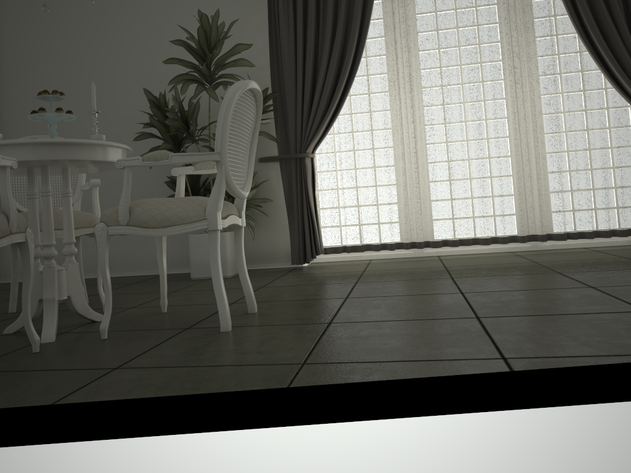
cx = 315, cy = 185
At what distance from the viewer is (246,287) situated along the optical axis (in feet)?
8.47

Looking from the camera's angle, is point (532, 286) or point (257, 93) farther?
point (532, 286)

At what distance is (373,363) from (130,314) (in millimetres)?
1650

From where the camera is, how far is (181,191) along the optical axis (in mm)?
2757

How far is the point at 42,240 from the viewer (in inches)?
94.3

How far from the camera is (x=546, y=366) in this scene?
1460mm

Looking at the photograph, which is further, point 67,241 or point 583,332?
point 67,241

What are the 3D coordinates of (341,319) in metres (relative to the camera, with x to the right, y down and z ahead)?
(0.11, 0.56, 2.27)

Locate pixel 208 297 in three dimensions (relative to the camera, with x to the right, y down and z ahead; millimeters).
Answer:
(-635, 666, 3231)

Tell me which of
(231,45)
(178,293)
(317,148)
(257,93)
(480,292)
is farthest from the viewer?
(231,45)

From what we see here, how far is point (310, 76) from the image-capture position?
4516 millimetres

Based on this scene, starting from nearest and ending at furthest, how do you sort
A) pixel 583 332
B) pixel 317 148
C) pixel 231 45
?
pixel 583 332, pixel 317 148, pixel 231 45

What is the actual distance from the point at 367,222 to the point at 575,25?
2.25 meters

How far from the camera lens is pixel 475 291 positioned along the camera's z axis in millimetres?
2772

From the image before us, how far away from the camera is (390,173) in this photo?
461 cm

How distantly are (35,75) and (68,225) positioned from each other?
10.9ft

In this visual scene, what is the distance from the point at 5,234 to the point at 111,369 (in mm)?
630

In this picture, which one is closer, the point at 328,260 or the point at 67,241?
the point at 67,241

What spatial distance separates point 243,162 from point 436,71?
2623mm

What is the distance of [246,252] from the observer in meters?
4.82

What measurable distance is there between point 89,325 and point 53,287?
0.30m

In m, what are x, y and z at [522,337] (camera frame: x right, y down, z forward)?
(0.67, 0.50, 1.77)

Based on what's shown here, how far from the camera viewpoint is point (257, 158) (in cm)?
484
